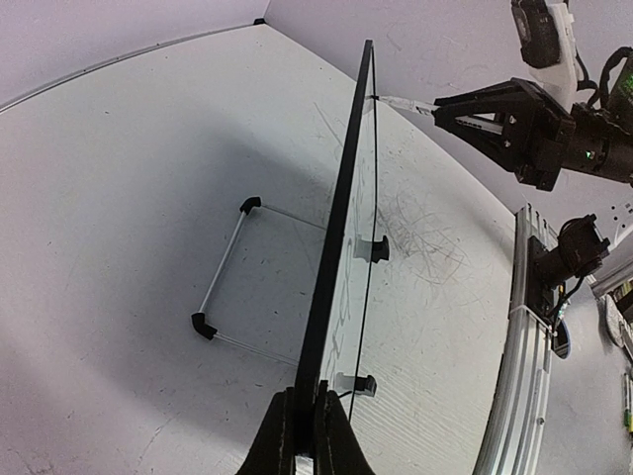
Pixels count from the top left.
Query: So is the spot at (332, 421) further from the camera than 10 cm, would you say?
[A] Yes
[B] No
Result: B
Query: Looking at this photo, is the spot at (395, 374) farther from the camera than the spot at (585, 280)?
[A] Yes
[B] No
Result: B
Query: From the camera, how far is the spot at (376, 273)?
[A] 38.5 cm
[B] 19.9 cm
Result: A
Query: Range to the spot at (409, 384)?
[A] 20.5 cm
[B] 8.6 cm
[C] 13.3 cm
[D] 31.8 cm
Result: D
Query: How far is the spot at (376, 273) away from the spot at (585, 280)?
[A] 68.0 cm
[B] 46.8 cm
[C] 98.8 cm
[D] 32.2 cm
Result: A
